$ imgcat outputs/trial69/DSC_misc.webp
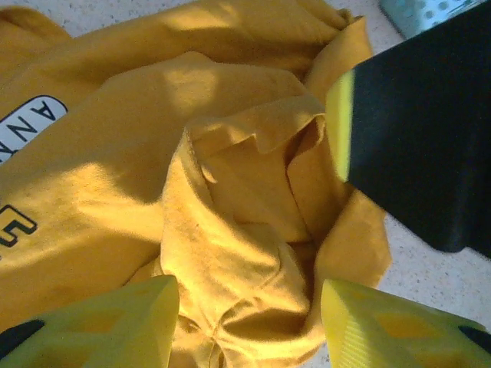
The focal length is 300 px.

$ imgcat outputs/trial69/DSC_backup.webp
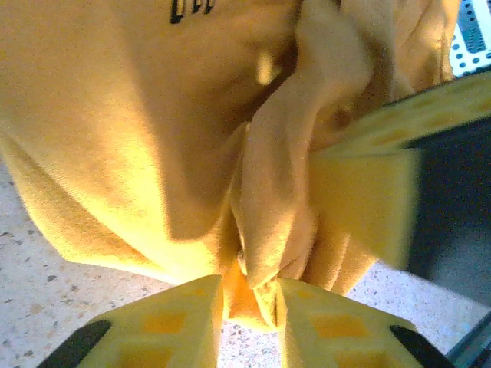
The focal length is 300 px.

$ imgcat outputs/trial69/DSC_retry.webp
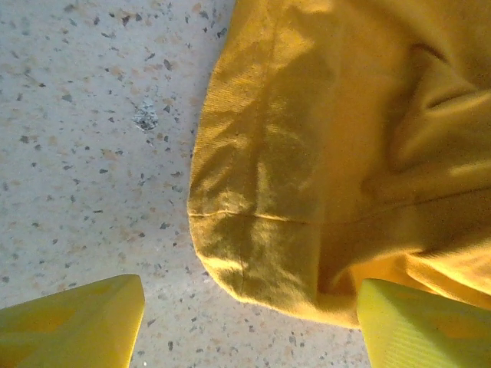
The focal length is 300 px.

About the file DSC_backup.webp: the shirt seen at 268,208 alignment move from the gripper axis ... right by 0.01 m / up by 0.02 m
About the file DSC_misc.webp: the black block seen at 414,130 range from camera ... 0.07 m
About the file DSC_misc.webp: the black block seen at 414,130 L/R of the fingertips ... right
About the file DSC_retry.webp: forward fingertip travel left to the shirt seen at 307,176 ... 0.02 m
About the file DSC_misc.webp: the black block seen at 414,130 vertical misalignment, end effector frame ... up by 0.05 m
